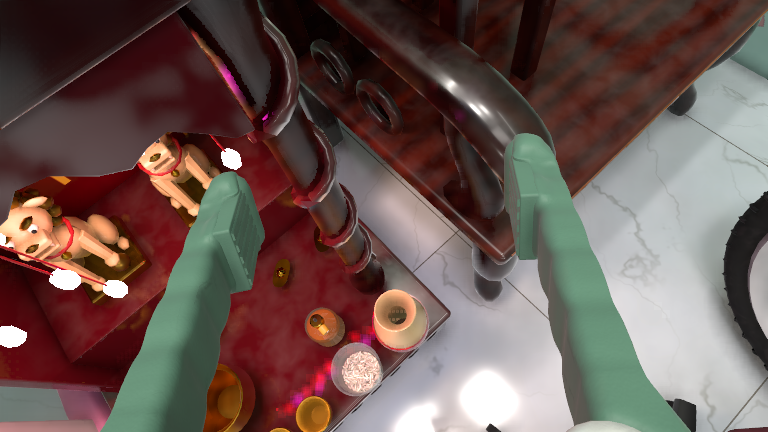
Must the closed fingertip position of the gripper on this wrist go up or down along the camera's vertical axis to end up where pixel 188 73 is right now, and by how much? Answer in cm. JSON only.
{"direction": "up", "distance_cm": 7.5}

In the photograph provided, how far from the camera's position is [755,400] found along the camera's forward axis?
812mm

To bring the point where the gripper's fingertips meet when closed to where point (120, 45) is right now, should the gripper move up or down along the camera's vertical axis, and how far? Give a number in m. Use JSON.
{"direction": "up", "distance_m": 0.070}

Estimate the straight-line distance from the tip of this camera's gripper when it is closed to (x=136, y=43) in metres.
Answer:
0.159

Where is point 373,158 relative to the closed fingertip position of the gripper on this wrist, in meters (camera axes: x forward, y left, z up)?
(0.934, 0.024, 0.134)

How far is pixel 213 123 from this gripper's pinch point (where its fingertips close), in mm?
176

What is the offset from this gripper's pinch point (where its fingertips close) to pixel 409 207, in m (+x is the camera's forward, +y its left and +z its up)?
(0.869, -0.062, 0.011)

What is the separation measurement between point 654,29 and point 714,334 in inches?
23.09

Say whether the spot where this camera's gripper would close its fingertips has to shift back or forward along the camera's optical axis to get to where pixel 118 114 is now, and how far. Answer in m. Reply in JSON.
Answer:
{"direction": "forward", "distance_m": 0.074}

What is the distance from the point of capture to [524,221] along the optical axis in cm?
14.0

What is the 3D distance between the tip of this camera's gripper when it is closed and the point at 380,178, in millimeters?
913

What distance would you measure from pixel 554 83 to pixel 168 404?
787mm

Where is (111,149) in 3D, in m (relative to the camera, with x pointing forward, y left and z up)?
(0.262, 0.160, 0.039)

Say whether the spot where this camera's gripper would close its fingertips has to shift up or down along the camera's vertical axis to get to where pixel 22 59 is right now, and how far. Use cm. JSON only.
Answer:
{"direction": "up", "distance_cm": 5.5}

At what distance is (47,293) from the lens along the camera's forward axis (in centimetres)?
76.5

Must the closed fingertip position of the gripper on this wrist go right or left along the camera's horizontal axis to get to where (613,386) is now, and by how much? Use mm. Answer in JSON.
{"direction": "right", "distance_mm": 43}

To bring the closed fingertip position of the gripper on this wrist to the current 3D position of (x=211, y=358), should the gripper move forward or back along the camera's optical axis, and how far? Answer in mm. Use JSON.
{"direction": "back", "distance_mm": 58}

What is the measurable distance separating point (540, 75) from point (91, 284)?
0.820 metres

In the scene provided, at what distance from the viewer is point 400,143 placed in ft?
2.438

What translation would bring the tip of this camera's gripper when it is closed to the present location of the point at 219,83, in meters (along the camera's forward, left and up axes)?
(0.106, 0.102, 0.075)
